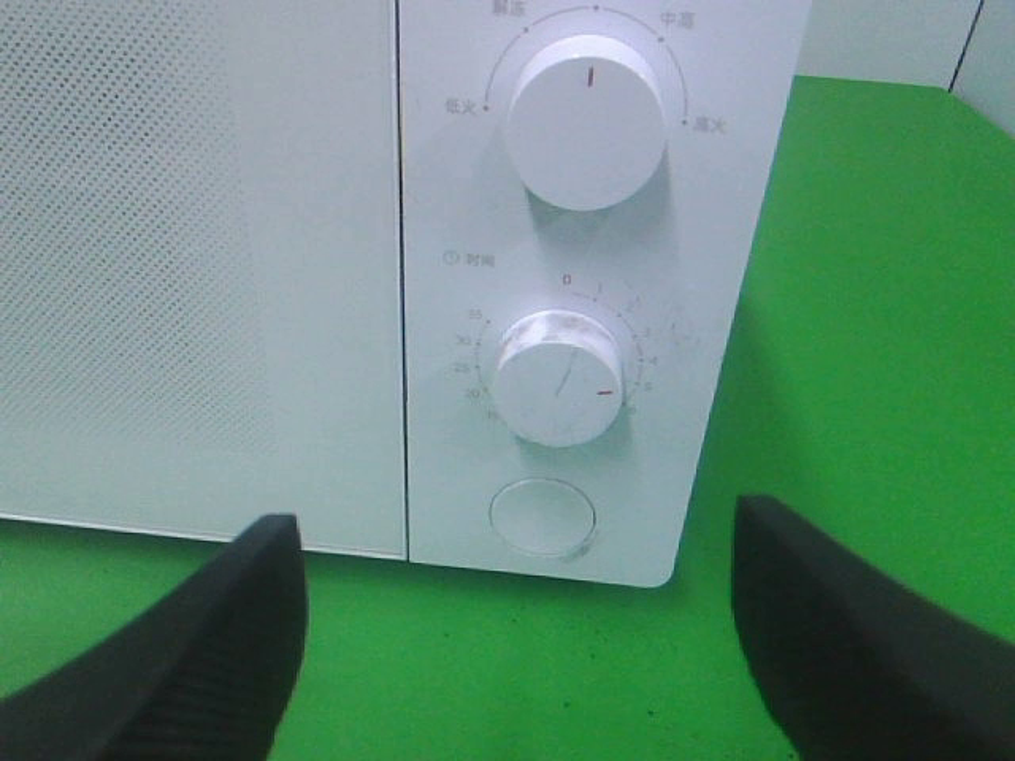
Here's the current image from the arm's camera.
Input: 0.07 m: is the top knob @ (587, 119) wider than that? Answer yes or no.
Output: no
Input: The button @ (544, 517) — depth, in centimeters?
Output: Depth: 26.7 cm.
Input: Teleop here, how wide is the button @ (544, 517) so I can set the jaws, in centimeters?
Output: Something like 3.5 cm.
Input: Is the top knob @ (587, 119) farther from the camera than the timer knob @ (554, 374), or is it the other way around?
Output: The farther one is the timer knob.
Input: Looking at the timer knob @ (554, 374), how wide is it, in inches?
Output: That'd be about 1.4 in.
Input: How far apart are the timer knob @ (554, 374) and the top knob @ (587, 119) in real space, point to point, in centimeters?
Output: Looks like 7.0 cm.
